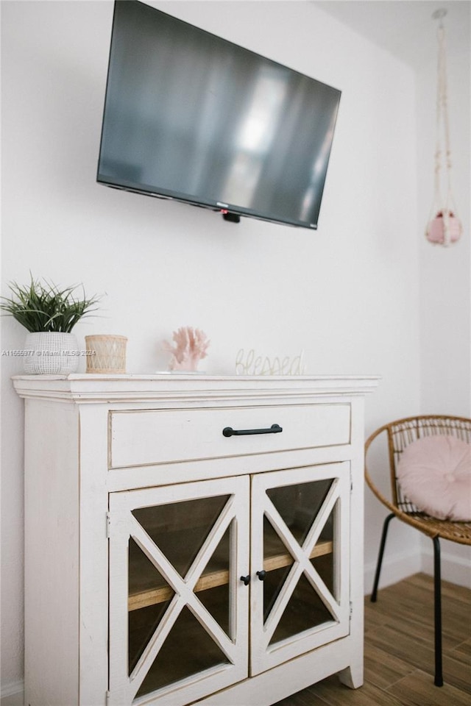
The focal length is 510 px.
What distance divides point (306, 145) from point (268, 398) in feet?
3.21

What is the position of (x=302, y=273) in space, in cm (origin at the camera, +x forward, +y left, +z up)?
(212, -27, 33)

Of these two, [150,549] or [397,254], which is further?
[397,254]

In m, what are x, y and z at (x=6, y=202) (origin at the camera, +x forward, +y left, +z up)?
(1.43, 0.64, 0.42)

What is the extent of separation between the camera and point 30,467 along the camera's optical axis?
135 cm

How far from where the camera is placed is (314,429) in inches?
58.1

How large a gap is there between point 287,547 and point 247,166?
1173 mm

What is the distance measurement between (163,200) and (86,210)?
282 millimetres

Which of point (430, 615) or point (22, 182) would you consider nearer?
point (22, 182)

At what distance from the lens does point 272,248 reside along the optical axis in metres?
2.03

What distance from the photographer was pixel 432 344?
2.53 meters

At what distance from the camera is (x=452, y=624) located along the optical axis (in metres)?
1.94

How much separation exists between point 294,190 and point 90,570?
136 centimetres

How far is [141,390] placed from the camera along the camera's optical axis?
112 centimetres

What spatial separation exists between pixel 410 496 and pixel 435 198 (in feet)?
4.83

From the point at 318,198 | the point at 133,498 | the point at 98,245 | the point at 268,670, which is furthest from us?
the point at 318,198

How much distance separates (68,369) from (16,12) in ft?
3.41

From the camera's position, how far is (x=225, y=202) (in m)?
1.65

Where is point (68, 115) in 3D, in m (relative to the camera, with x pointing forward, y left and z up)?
(1.54, 0.50, 0.71)

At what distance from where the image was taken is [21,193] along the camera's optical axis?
1451 millimetres

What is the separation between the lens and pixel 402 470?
2.03 metres

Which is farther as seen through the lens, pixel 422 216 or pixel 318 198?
pixel 422 216

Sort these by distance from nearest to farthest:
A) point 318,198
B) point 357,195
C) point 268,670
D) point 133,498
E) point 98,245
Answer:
point 133,498 → point 268,670 → point 98,245 → point 318,198 → point 357,195
